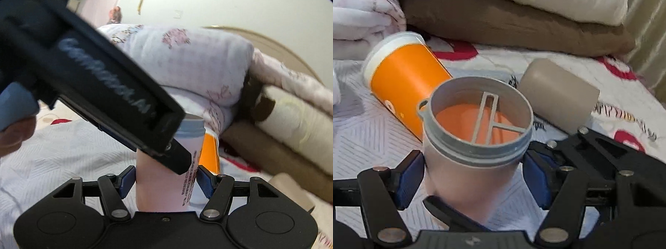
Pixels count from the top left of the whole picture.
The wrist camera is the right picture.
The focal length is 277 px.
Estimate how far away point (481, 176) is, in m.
0.133
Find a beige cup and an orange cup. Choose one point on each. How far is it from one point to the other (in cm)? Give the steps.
Beige cup: at (560, 94), depth ≈ 36.0 cm
Orange cup: at (409, 82), depth ≈ 27.4 cm
Difference in the image plane ≈ 18.4 cm
Depth difference = 36.0 − 27.4 = 8.6 cm
Distance = √(difference in the image plane² + depth difference²) = √(18.4² + 8.6²) = 20.3 cm
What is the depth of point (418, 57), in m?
0.289
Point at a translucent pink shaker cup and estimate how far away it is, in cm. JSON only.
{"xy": [468, 177], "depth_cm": 13.4}
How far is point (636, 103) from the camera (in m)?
0.616
